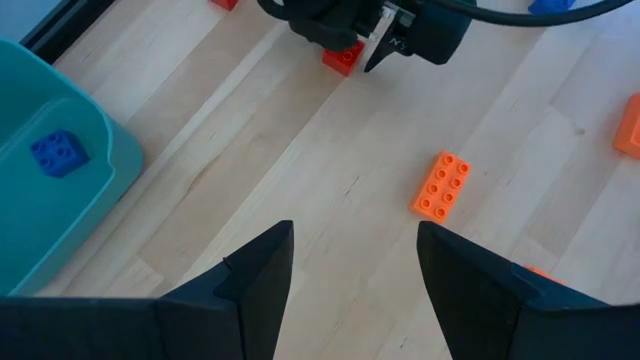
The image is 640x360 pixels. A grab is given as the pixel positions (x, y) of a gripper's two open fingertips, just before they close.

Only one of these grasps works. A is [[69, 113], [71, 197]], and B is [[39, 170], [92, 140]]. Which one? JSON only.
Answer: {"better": "B", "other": "blocked"}

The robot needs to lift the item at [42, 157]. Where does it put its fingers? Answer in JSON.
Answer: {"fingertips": [[56, 125], [80, 183]]}

